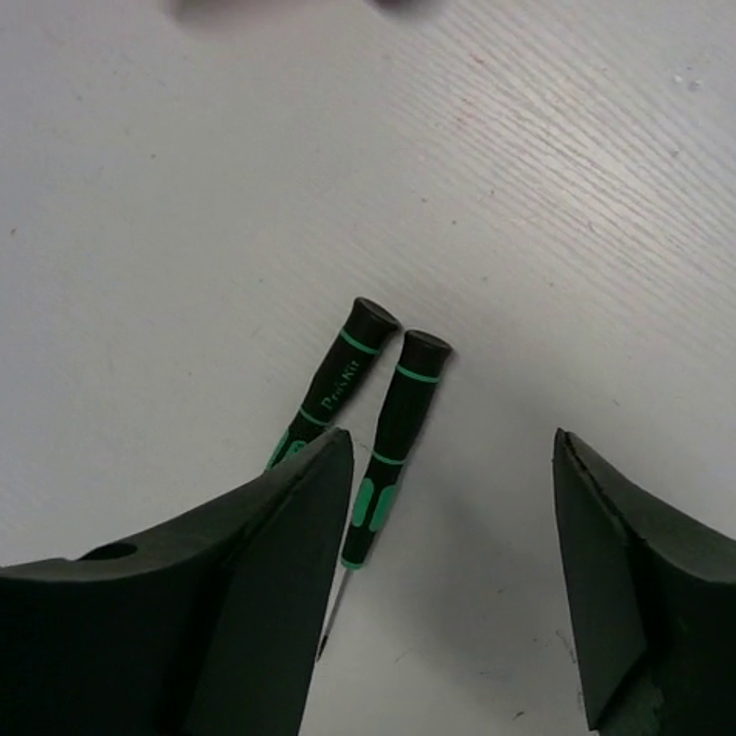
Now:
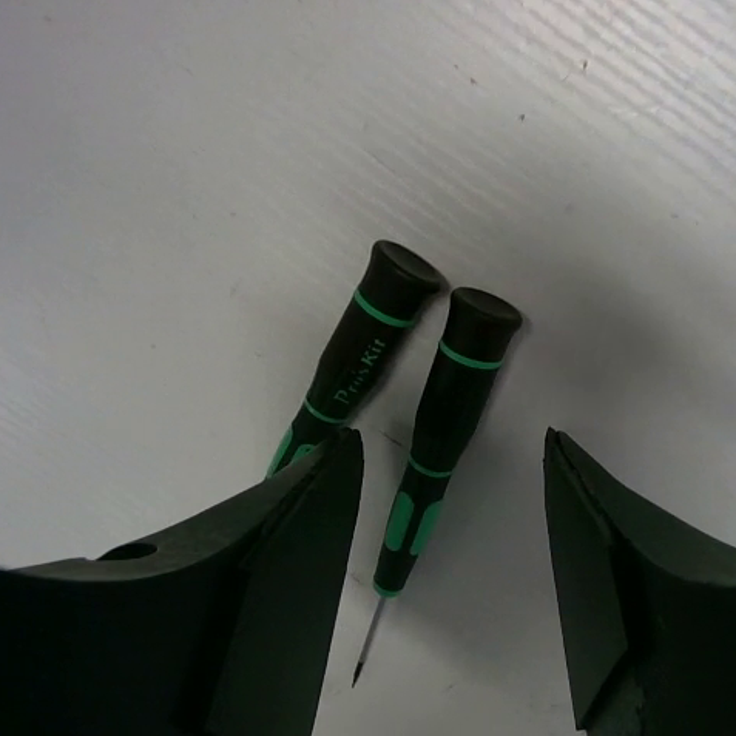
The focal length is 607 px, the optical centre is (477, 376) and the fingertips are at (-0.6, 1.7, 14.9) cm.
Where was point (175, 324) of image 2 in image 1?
[209, 357]
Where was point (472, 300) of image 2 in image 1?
[420, 335]
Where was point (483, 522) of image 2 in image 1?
[426, 505]
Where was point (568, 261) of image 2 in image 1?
[483, 313]
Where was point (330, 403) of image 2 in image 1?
[318, 408]
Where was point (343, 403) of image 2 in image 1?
[327, 409]
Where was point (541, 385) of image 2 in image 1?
[467, 398]
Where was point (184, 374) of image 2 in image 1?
[212, 393]
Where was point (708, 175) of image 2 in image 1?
[571, 259]
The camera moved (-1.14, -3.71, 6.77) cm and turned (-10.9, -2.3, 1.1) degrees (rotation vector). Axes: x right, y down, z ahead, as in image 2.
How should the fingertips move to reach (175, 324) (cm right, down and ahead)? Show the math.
Match in image 1: (209, 357)
Lens distortion: small
Corrected for the turn = (209, 357) rotated by (10.9, 2.3, -1.1) degrees = (230, 246)
Disparity in y = 246 − 324 = -78 px
Pixels from centre = 246 − 376 = -130 px
Depth = (focal length × move down − pixels from centre × move ahead) / disparity = (607 × (-3.71) − (-130) × 6.77) / (-78) = (-2251.97 − (-880.1)) / (-78) = -1371.87 / (-78) = 17.6 cm
Right of the camera = (x − centre x) × depth / focal length = (175 − 477) × 17.6 / 607 = -8.8 cm
Down from the camera = (y − centre y) × depth / focal length = (324 − 376) × 17.6 / 607 = -1.5 cm
Offset = (right, down, depth) − fingertips = (-8.8, -1.5, 17.6) − (-0.6, 1.7, 14.9) = (-8.2, -3.2, 2.7) cm
Between the fingers? no
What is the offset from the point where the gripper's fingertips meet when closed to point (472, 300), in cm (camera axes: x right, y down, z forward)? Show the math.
Match in image 1: (420, 335)
Lens distortion: small
Corrected for the turn = (420, 335) rotated by (10.9, 2.3, -1.1) degrees = (441, 217)
Disparity in y = 217 − 300 = -83 px
Pixels from centre = 217 − 376 = -159 px
Depth = (focal length × move down − pixels from centre × move ahead) / disparity = (607 × (-3.71) − (-159) × 6.77) / (-83) = (-2251.97 − (-1076.43)) / (-83) = -1175.54 / (-83) = 14.2 cm
Right of the camera = (x − centre x) × depth / focal length = (472 − 477) × 14.2 / 607 = -0.1 cm
Down from the camera = (y − centre y) × depth / focal length = (300 − 376) × 14.2 / 607 = -1.8 cm
Offset = (right, down, depth) − fingertips = (-0.1, -1.8, 14.2) − (-0.6, 1.7, 14.9) = (0.5, -3.5, -0.7) cm
Between the fingers? no
